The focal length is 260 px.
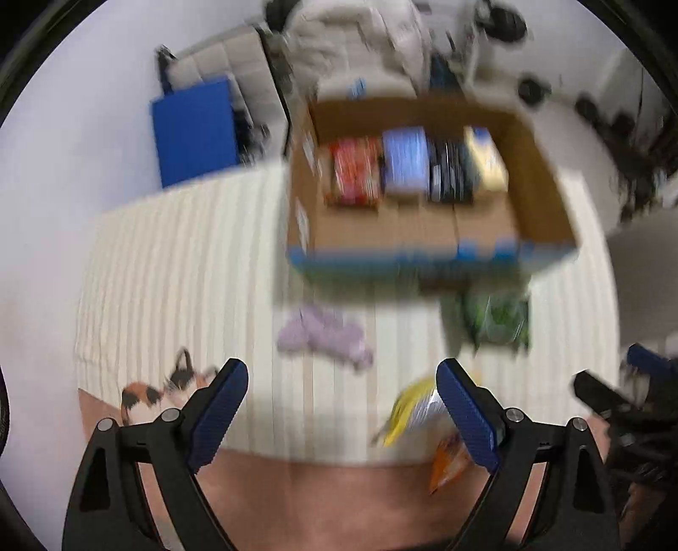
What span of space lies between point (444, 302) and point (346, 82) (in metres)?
1.052

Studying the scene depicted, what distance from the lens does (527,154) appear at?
27.8 cm

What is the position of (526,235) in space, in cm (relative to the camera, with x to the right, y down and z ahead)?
(28.4, -7.7, 32.0)

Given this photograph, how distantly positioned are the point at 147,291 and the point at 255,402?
29.4 centimetres

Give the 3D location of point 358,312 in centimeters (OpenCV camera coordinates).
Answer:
(2.4, 3.5, 34.0)

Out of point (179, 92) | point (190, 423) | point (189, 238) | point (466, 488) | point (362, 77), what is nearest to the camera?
point (190, 423)

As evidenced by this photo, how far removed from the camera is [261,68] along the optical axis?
624mm

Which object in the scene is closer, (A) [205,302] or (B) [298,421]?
(B) [298,421]

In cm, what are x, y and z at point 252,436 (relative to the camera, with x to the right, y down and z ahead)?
(-12.7, 21.6, 31.2)

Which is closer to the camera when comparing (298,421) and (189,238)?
(298,421)

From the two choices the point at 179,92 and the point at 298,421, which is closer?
the point at 298,421

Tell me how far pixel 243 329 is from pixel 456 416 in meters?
0.324

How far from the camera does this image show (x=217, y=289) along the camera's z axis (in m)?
0.372

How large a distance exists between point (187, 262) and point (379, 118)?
1.290ft

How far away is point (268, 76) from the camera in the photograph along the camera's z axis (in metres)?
0.655

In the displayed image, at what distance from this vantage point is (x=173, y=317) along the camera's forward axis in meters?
0.370

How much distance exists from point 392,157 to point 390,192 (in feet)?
0.177

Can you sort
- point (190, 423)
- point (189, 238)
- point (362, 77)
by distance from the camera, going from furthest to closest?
point (362, 77) → point (189, 238) → point (190, 423)

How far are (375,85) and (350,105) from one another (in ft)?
2.587

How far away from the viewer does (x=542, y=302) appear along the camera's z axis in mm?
311

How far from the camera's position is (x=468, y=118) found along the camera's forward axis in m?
0.312

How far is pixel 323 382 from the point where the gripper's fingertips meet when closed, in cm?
21.4

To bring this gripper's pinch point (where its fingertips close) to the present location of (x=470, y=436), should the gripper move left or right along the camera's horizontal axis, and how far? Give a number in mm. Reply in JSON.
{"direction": "right", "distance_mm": 47}

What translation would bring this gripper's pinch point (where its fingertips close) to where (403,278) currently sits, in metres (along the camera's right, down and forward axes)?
(0.080, -0.044, 0.195)

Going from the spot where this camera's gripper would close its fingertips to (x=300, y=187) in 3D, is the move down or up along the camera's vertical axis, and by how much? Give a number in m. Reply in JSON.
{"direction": "up", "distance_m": 0.157}

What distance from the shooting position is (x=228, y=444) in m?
0.312

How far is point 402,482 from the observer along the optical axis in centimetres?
27.5
